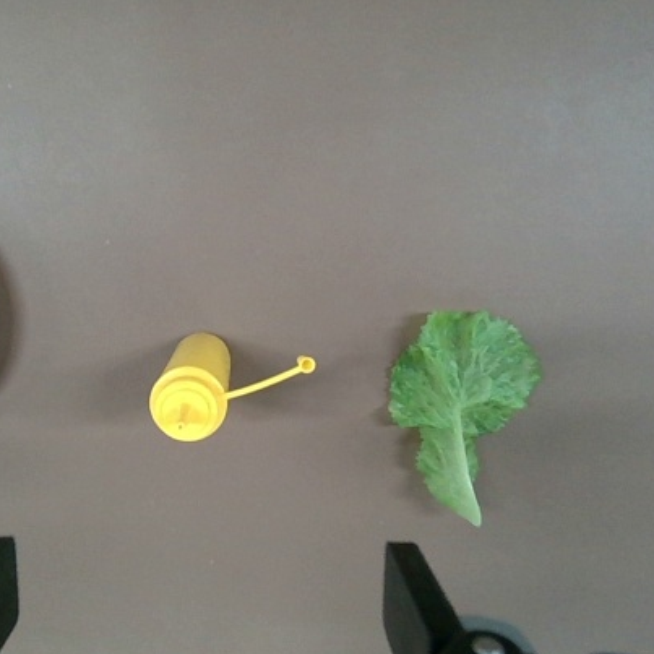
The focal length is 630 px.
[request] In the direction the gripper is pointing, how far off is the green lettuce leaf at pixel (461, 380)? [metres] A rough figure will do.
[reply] about 0.33 metres
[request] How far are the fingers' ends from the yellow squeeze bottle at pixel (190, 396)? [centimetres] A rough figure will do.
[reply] about 21 centimetres
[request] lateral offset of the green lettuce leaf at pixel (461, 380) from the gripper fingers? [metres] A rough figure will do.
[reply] 0.18 metres right
